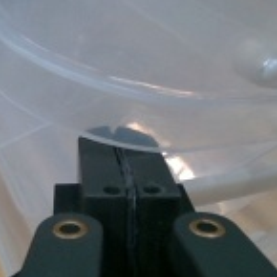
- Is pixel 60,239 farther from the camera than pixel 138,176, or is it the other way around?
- Pixel 138,176.
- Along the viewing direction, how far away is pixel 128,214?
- About 82 millimeters.
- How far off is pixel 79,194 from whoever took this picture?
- About 90 millimeters.
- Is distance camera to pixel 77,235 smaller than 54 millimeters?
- No.
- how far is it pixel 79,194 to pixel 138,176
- About 14 millimeters.
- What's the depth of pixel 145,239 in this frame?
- About 81 millimeters.
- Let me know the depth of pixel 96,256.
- About 64 millimeters.
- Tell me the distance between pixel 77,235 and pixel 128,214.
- About 15 millimeters.
